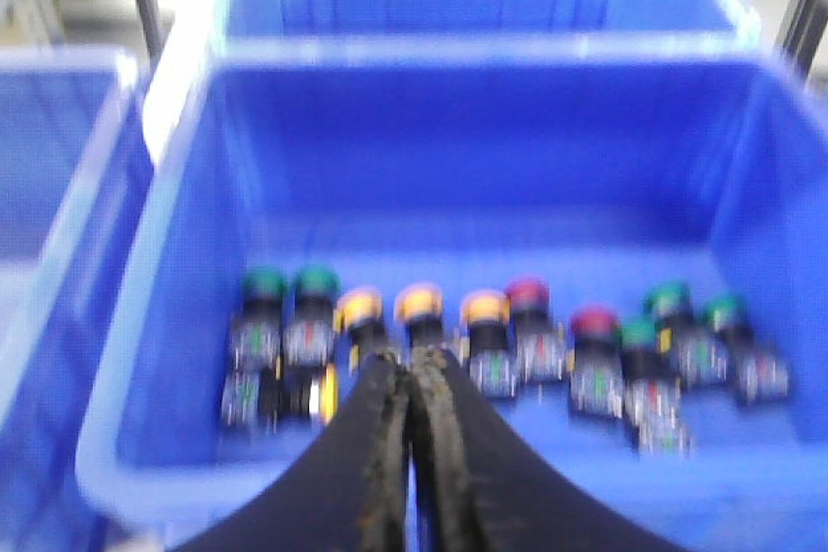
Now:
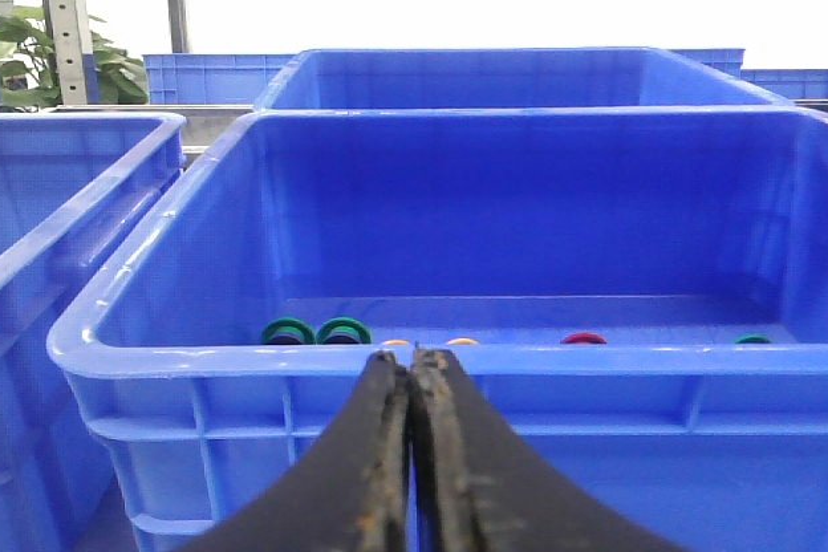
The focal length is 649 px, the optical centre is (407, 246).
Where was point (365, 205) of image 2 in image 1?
[330, 143]
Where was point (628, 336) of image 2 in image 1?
[571, 261]
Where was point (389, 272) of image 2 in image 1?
[355, 198]
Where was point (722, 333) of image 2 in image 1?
[653, 257]
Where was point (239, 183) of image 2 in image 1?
[206, 160]
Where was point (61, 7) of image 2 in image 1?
out of view
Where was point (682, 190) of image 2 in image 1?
[636, 128]
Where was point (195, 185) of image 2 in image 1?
[169, 208]
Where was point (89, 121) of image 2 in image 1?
[40, 73]
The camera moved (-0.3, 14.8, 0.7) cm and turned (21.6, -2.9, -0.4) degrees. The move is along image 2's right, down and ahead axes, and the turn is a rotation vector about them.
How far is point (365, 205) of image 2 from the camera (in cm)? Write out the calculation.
Match in image 1: (330, 143)
Lens distortion: small
With the camera's turn undone = (330, 143) rotated by (-21.6, 2.9, 0.4) degrees = (363, 390)
Disparity in y = 390 - 205 = 185 px
Pixels from centre = 390 - 246 = 144 px
Depth = (focal length * move down - pixels from centre * move ahead) / disparity = (649 * 14.8 - 144 * 0.7) / 185 = (9605.2 - 100.8) / 185 = 9504.4 / 185 = 51.4 cm
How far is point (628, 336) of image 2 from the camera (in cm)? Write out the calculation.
Match in image 1: (571, 261)
Lens distortion: small
With the camera's turn undone = (571, 261) rotated by (-21.6, 2.9, 0.4) degrees = (622, 524)
Disparity in y = 524 - 336 = 188 px
Pixels from centre = 524 - 246 = 278 px
Depth = (focal length * move down - pixels from centre * move ahead) / disparity = (649 * 14.8 - 278 * 0.7) / 188 = (9605.2 - 194.6) / 188 = 9410.6 / 188 = 50.1 cm
